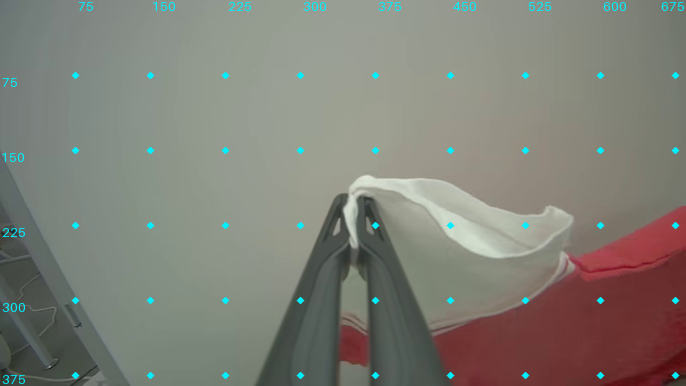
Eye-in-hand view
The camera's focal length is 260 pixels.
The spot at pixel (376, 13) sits 0.231 m from the camera.
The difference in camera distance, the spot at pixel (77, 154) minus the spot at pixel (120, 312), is -0.035 m.
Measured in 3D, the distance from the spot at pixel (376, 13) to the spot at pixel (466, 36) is 0.089 m.
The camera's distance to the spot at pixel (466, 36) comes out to 0.245 m.
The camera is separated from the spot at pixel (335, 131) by 0.251 m.
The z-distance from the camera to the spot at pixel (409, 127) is 0.259 m.
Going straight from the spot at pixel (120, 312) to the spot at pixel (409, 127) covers 0.352 m.
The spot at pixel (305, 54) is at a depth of 0.232 m.
